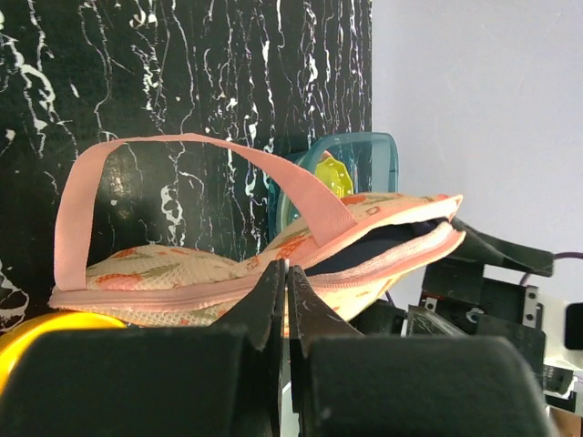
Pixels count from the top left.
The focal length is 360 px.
What's the distance to pixel <8, 336> from the camera position? Reply in plain English.
=> Maybe 20.4 cm.
Q: distance between pixel <274, 265> and pixel <8, 336>? Reply in plain English.
=> Close to 17.9 cm.
Pixel <544, 267> to pixel <466, 157>, how far? Reply in plain English.
=> approx 52.4 cm
i need the depth for pixel <544, 267>
Reply in plain English.
=> It's roughly 29.6 cm from the lens.
Camera distance of pixel <35, 86>? Reply in plain English.
=> Maybe 25.9 cm.
Is pixel <466, 157> less than 40 cm out from the lens?
=> no
What's the distance between pixel <12, 334> and pixel <35, 86>? Reply in plain English.
=> Just about 17.6 cm.
